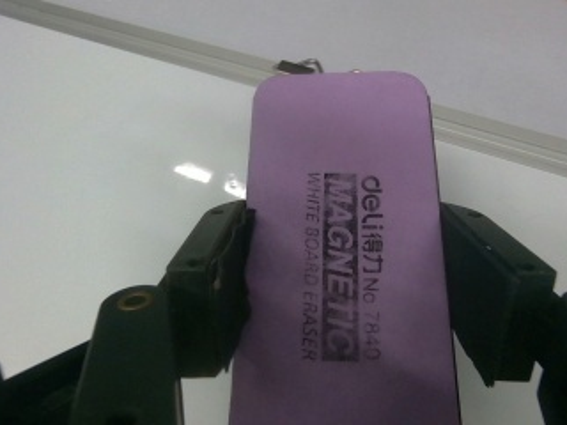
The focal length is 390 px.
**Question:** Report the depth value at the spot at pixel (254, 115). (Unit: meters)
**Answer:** 0.096 m.

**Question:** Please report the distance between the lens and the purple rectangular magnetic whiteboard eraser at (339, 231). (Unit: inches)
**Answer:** 3.3 in.

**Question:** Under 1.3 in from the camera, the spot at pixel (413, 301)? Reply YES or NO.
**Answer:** NO.

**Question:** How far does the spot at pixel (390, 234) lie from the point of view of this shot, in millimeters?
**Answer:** 83 mm.

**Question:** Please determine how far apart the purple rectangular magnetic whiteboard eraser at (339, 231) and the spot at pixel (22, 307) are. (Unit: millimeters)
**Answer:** 140 mm.

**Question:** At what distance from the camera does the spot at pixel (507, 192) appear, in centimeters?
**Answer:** 15.1 cm.

